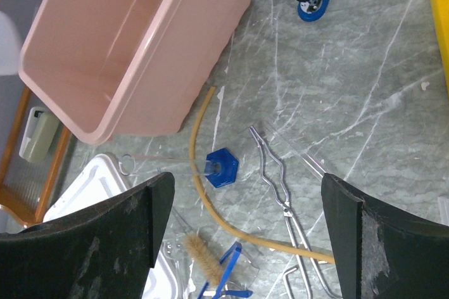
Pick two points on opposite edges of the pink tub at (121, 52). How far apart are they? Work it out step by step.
True span ~ 25.7 cm
Edges: (19, 69), (211, 69)
Span in the image = 211 - 19 = 192 px
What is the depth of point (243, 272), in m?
0.37
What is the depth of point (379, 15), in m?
0.33
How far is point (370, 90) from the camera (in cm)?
32.6
